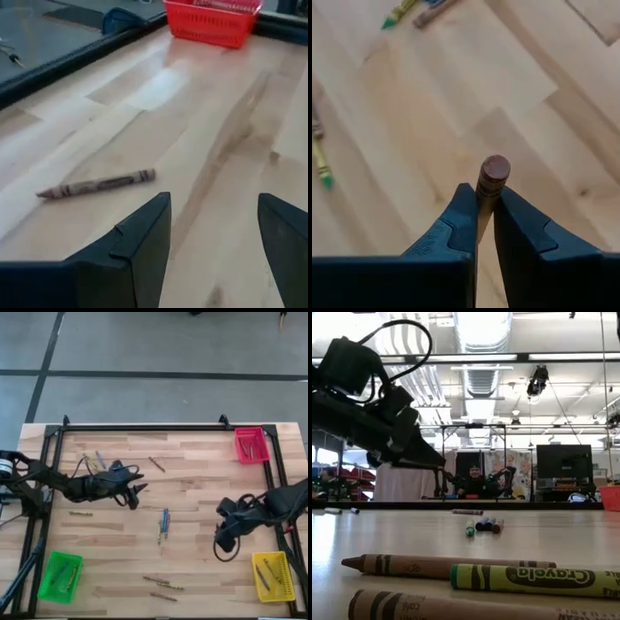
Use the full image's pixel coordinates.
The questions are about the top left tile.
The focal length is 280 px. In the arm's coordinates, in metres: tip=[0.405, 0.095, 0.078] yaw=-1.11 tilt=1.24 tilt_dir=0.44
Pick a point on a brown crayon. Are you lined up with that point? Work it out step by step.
Brown crayon: at (99, 183)
Where the gripper would land if it went straight down: (197, 300)
Error right in the picture ≈ -0.078 m
Error up in the picture ≈ 0.083 m
Picture right, in the arm's axes = (cos(yaw), sin(yaw)) = (cos(-1.11), sin(-1.11)) = (0.445, -0.896)
Picture up, in the arm's axes = (-sin(yaw), cos(yaw)) = (0.896, 0.445)
Move = error right · picture right + error up · picture up = -0.078 · (0.445, -0.896) + 0.083 · (0.896, 0.445) = (0.040, 0.107) m
New position = tip + move = (0.405, 0.095) + (0.040, 0.107) = (0.445, 0.202) m
Distance to move = √(0.040² + 0.107²) = 0.114 m
Lined up (within 0.02 m)? 0.114 ≥ 0.02, so no
